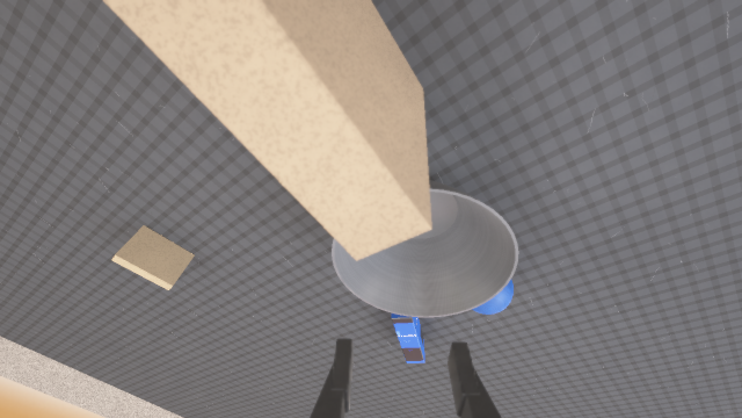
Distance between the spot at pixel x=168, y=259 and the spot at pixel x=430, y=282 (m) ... 0.234 m
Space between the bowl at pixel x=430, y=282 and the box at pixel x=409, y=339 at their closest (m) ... 0.059 m
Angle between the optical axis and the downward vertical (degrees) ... 39 degrees
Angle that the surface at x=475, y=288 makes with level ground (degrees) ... 63 degrees
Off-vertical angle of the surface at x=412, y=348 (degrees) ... 90 degrees
